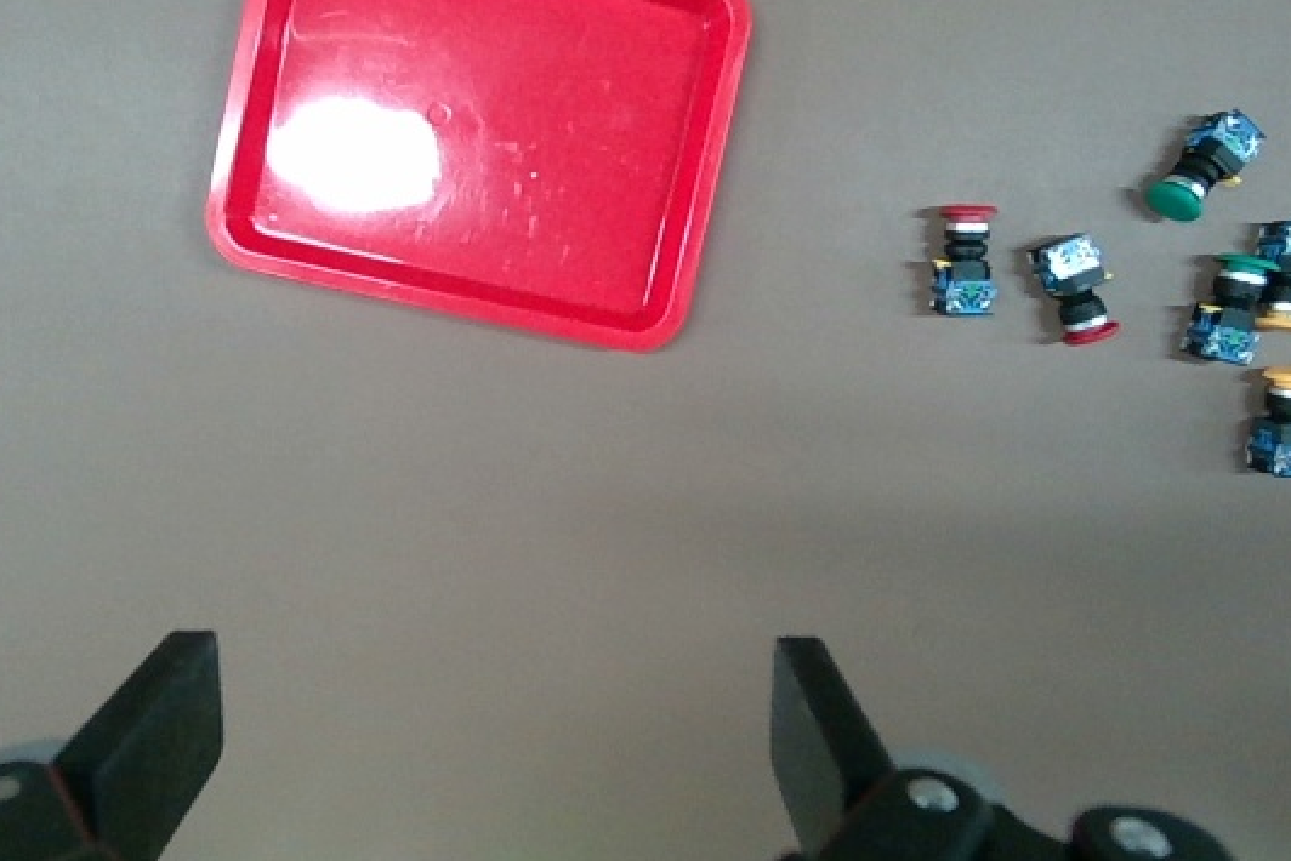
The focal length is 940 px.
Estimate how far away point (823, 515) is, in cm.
70.2
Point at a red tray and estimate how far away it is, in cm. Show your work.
Pixel: (481, 103)
Edges: (235, 62), (717, 167)
Span in pixels = √((717 − 235)² + (167 − 62)²) = 493 px
Actual span ≈ 32.9 cm
Depth = focal length × actual span / span in pixels = 940 × 32.9 / 493 = 62.7 cm
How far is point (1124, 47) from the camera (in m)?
0.68
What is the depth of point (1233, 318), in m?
0.68
